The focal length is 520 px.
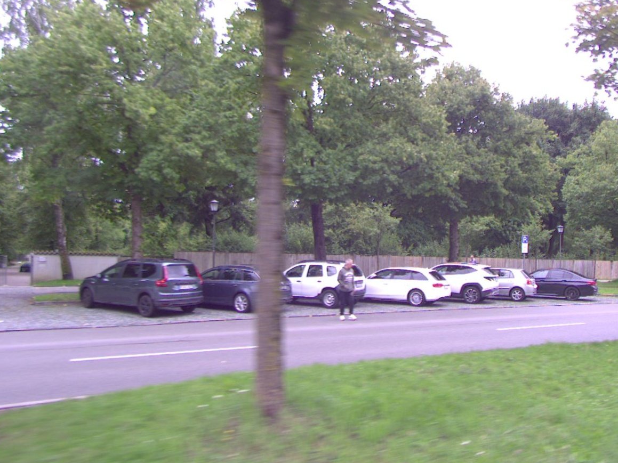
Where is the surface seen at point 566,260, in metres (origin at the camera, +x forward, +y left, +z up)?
(48.09, -24.66, -2.66)

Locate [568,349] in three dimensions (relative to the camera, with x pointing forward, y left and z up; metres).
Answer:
(6.98, -3.63, -1.58)

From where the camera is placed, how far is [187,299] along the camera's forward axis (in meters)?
16.4

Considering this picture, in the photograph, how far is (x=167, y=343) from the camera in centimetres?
951

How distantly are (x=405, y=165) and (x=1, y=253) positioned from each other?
2065 centimetres

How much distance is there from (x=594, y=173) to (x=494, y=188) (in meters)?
12.5

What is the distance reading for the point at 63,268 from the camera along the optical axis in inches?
1105

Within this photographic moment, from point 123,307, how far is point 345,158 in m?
9.18

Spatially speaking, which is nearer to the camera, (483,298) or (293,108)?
(293,108)

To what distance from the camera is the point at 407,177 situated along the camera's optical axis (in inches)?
795

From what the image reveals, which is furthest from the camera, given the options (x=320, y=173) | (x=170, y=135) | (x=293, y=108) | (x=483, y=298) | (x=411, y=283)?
(x=483, y=298)

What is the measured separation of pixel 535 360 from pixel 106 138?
53.6 feet

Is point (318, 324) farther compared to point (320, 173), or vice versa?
point (320, 173)

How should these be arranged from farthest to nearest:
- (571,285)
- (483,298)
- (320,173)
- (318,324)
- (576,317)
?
(571,285), (483,298), (320,173), (576,317), (318,324)

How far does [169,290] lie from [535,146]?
18.1m

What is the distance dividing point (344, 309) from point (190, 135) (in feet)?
23.9

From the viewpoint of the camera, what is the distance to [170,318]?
14.5 m

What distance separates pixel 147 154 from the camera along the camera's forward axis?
55.9ft

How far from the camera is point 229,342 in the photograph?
30.9 feet

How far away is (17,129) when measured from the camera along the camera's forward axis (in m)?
18.8

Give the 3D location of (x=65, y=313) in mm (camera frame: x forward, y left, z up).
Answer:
(15559, 6867, -2253)

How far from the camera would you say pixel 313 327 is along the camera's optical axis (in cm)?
1198

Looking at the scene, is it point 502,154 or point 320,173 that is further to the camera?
point 502,154
